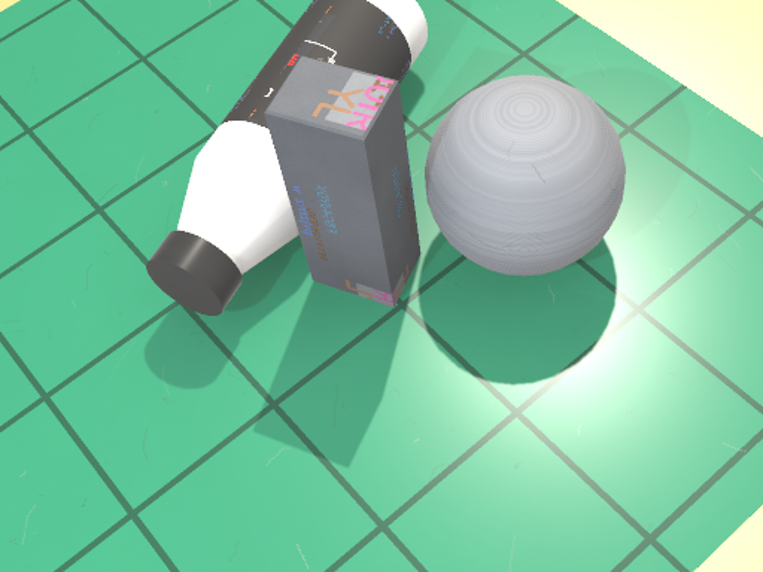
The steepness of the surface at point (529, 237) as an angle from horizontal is 75°.
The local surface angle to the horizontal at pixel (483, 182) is 49°.
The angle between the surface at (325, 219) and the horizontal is 90°.
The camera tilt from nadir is 34°.
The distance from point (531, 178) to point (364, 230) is 2.2 inches.
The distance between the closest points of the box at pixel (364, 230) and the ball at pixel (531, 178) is 0.2 inches.
